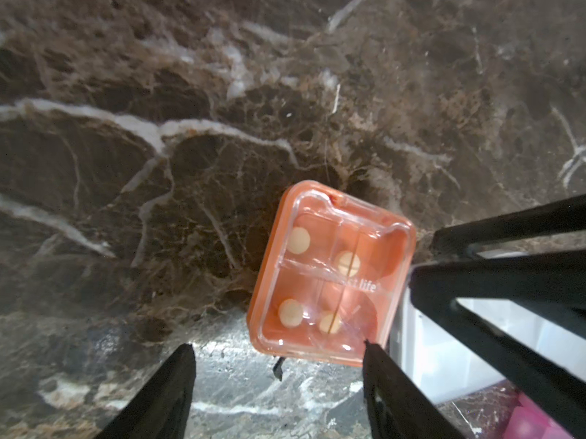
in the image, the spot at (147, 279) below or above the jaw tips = Above.
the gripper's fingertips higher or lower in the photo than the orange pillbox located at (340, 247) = Lower.
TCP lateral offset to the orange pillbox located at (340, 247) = 3 cm to the right.
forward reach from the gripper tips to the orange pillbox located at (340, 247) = 3 cm.
